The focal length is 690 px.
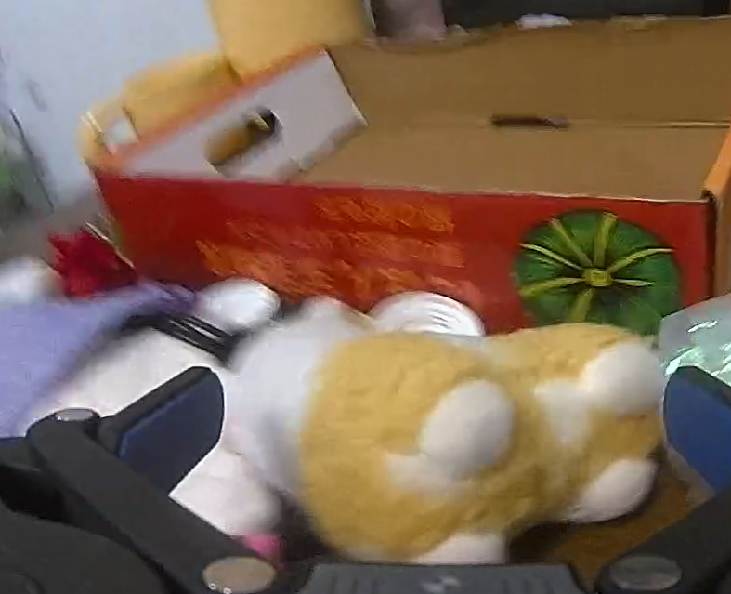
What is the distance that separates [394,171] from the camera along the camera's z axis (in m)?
0.441

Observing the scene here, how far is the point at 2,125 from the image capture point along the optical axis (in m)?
1.735

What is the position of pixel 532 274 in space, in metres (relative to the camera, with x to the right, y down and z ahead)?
(0.056, -0.007, 0.228)

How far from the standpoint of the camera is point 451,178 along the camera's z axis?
40.8cm

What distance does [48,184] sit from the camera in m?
1.812

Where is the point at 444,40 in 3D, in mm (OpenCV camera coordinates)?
(52, -174, 447)

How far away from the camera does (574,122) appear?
42.5 centimetres

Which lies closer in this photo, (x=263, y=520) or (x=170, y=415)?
(x=170, y=415)

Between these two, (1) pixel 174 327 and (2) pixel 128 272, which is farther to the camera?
(2) pixel 128 272

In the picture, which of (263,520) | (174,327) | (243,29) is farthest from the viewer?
(243,29)

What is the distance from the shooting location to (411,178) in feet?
1.385

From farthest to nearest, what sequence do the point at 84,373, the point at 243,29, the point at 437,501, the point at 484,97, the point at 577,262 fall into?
1. the point at 243,29
2. the point at 484,97
3. the point at 84,373
4. the point at 577,262
5. the point at 437,501

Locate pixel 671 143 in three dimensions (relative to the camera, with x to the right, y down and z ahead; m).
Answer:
(0.177, -0.087, 0.369)

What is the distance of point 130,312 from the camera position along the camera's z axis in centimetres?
26.1

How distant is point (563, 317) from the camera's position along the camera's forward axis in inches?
9.12

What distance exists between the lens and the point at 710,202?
0.178m

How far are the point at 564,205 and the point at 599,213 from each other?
0.011 metres

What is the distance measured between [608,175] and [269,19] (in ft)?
1.082

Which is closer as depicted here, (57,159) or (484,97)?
(484,97)

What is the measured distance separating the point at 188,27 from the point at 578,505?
1084 mm

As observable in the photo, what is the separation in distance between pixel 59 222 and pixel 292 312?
0.318 metres

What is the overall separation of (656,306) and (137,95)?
462 mm

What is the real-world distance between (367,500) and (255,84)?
37.3 centimetres
